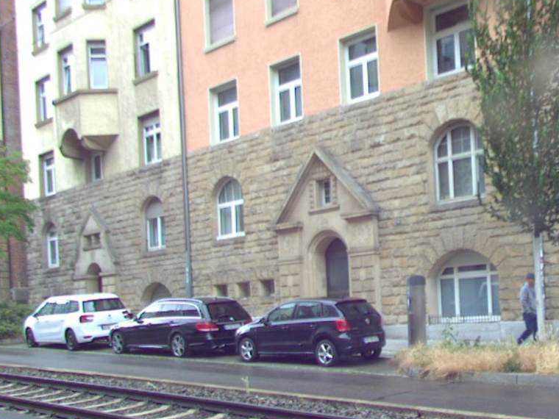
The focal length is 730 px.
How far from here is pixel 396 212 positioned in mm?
19864

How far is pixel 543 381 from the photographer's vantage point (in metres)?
11.2

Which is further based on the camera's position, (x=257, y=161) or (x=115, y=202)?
(x=115, y=202)

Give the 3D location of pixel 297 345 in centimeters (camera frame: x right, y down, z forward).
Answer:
(40, 288, 1589)

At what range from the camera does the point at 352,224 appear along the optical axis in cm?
2070

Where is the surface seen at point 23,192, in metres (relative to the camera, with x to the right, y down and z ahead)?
(-11.91, -0.64, 36.86)

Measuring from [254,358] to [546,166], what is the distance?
7874mm

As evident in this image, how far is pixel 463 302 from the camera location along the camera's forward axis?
1885 centimetres

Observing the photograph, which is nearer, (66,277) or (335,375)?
(335,375)

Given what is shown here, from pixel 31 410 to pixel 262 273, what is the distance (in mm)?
13393

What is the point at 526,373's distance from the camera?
11.7m

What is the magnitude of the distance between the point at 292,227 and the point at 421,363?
9.62 meters

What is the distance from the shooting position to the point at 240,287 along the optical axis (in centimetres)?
2489

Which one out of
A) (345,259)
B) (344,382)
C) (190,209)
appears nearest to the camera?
(344,382)

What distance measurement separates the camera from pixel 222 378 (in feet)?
46.3

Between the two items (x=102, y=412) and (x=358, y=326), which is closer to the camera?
(x=102, y=412)

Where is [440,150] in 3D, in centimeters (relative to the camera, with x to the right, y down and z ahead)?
(425, -152, 1931)

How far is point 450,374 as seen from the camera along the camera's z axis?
40.9 ft

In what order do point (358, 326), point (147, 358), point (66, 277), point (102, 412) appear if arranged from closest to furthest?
point (102, 412) < point (358, 326) < point (147, 358) < point (66, 277)

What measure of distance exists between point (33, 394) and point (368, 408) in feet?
23.2

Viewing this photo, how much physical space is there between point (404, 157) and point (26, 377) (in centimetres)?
1061

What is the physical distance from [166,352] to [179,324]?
3.60 ft

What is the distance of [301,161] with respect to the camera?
2271 cm
